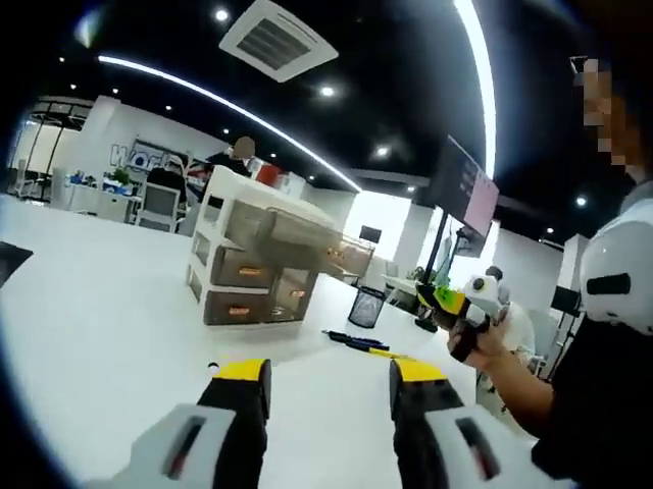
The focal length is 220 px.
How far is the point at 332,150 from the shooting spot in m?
4.190

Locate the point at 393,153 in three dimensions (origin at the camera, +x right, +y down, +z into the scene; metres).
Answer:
(1.149, -1.963, 3.518)

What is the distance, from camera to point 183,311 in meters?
0.304

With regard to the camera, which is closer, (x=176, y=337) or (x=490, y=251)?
(x=176, y=337)

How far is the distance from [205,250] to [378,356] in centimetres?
38.6

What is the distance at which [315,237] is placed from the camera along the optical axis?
0.261 meters

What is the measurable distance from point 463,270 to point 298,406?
465.5 centimetres

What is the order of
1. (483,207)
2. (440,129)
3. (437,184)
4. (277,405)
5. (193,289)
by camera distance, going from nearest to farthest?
(277,405) < (193,289) < (437,184) < (483,207) < (440,129)

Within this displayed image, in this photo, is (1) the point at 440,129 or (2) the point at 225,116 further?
(2) the point at 225,116

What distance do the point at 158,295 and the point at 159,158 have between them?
16.788ft

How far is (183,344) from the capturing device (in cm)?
22.5

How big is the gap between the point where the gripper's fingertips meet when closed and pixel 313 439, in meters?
0.139

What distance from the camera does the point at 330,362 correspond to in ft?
1.099

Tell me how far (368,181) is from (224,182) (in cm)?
549.8

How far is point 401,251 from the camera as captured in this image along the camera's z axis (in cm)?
500.5

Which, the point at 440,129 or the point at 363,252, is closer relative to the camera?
the point at 363,252

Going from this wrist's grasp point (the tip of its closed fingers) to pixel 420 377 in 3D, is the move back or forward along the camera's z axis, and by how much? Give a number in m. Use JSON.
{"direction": "back", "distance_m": 0.049}

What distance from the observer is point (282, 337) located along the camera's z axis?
363 millimetres

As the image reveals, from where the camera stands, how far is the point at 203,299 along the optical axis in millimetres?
288

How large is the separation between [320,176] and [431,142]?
367.2 cm

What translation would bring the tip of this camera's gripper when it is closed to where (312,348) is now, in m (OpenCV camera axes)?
(-0.030, 0.109, 0.237)

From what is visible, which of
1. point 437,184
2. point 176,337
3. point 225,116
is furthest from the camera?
point 225,116

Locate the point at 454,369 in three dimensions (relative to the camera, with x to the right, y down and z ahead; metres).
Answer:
(0.303, 0.270, 0.415)

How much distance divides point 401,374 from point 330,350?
318 mm

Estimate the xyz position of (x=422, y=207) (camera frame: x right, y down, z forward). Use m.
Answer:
(2.241, -1.275, 4.819)

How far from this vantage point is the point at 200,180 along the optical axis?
4.149m

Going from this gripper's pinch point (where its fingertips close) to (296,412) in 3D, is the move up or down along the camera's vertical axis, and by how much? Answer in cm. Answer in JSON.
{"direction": "down", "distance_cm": 12.2}
